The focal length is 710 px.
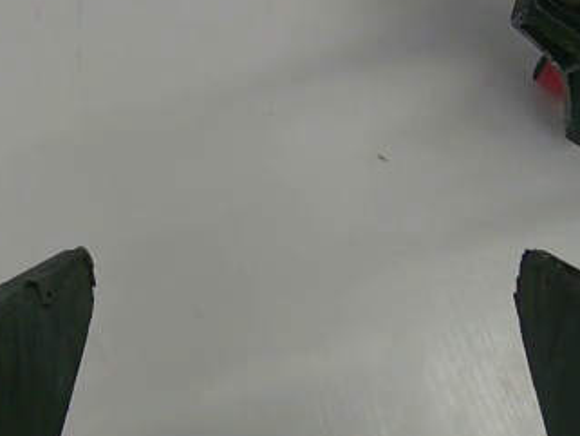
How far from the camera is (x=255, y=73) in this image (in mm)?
411

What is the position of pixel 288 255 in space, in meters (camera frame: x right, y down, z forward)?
(-0.001, 0.020, 0.379)

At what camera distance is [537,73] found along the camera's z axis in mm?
374

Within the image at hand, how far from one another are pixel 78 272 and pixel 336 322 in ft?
0.777

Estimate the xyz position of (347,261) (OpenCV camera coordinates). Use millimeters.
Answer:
(31, 22, 374)

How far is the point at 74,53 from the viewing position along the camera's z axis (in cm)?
43.2

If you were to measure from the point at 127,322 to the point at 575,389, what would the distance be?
29.8cm

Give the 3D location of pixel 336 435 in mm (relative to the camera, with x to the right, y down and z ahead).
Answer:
(23, 106, 352)

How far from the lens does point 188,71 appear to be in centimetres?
41.7

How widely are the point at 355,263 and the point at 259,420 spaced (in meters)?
0.093

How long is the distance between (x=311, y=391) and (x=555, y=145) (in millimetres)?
182

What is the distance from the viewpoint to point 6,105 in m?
0.429

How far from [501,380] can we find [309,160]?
0.497 feet

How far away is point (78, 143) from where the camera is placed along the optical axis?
0.415m

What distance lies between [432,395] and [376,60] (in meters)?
0.186

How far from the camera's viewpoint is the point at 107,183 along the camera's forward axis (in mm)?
405

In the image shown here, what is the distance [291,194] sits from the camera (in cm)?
38.8

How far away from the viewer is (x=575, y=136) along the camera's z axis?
356 millimetres
